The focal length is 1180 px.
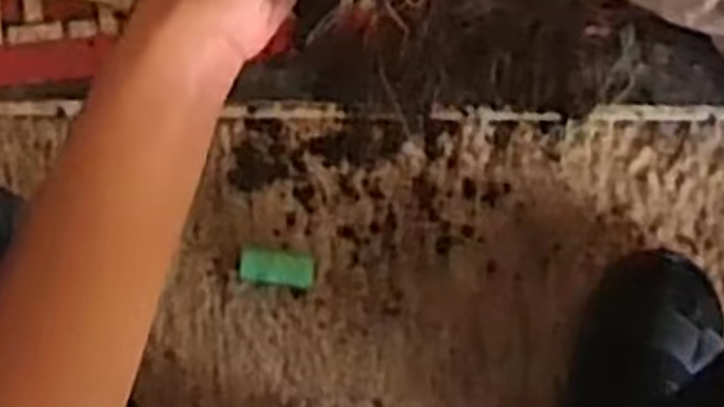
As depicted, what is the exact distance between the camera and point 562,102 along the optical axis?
0.840 metres

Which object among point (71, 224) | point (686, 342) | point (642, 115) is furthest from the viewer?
point (642, 115)

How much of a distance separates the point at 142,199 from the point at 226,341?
0.407 meters

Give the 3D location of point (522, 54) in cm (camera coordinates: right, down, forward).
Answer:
(11.3, -10.6, 83.8)

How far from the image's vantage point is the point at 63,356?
42.1 centimetres

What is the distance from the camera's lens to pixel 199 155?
43.0 cm

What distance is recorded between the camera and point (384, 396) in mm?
828

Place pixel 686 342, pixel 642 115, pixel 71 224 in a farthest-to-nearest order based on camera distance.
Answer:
pixel 642 115 → pixel 686 342 → pixel 71 224

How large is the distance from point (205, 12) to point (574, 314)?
516 mm

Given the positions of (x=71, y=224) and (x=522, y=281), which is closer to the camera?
(x=71, y=224)

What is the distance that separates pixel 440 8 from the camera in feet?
2.716

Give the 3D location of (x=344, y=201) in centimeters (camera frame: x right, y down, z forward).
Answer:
(-1.2, -0.1, 83.3)

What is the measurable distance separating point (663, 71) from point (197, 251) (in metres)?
0.361

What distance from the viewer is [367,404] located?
2.709 ft

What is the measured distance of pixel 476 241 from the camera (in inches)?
33.17

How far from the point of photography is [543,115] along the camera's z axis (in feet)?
2.810

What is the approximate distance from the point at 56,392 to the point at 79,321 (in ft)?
0.090

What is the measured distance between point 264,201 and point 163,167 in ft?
1.336

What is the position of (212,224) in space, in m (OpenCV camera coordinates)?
(-0.104, 0.015, 0.821)

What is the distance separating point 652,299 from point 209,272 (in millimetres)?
299

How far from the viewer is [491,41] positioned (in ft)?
2.751

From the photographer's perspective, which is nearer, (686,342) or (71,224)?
(71,224)
